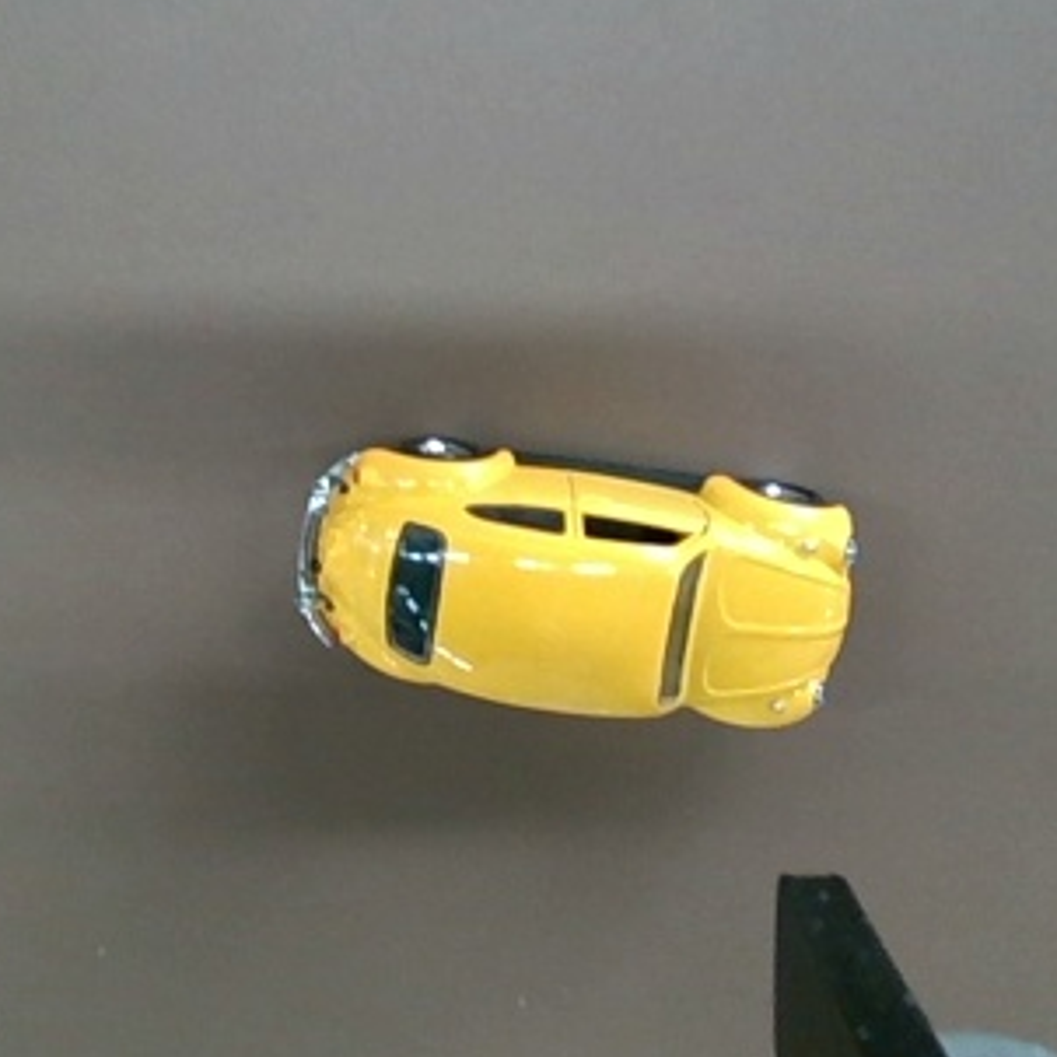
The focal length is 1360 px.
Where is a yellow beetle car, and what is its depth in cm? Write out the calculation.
Location: (512, 579)
Opposite edges: (557, 708), (589, 465)
Span in the image = sqrt((589 - 557)**2 + (708 - 465)**2) = 245 px
True span ~ 4.8 cm
Depth = focal length * true span / span in the image = 1360 * 4.8 / 245 = 26.6 cm
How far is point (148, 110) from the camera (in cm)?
26.2
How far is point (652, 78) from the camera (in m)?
0.260
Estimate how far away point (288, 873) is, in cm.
29.8
